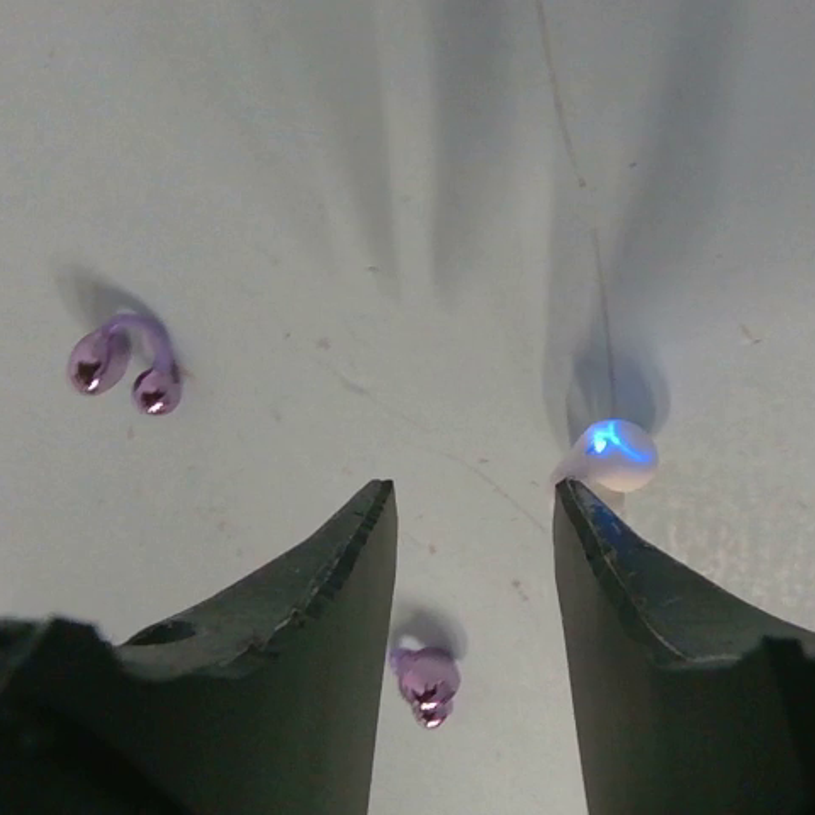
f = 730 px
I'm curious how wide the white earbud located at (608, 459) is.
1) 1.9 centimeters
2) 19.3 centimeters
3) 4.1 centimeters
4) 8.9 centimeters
1
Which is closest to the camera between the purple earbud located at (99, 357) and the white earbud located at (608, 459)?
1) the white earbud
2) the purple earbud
1
